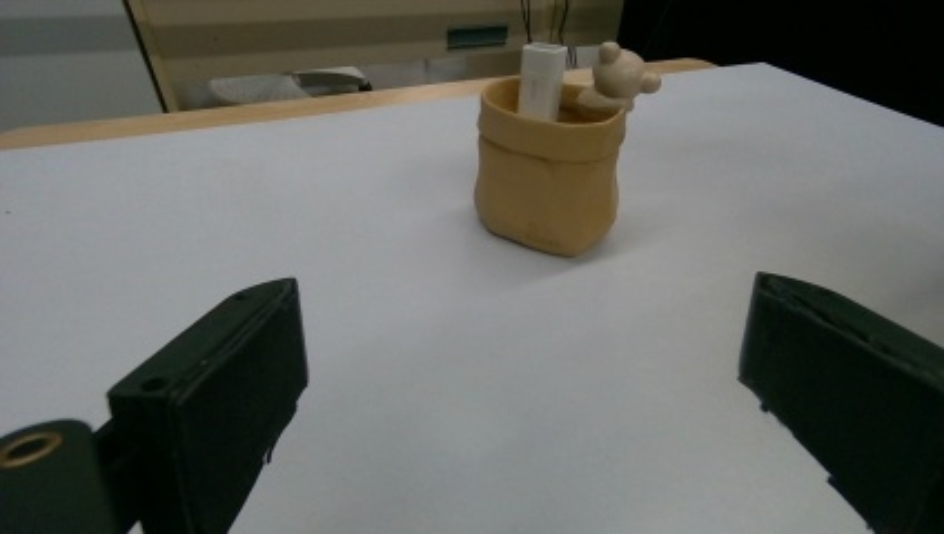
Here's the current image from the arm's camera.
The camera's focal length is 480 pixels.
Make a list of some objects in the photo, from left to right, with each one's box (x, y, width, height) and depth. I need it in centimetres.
1. tan pen holder: [474, 78, 152, 178], 24.8 cm
2. white rectangular stick: [519, 42, 47, 78], 24.3 cm
3. beige bear figurine: [577, 42, 84, 76], 23.9 cm

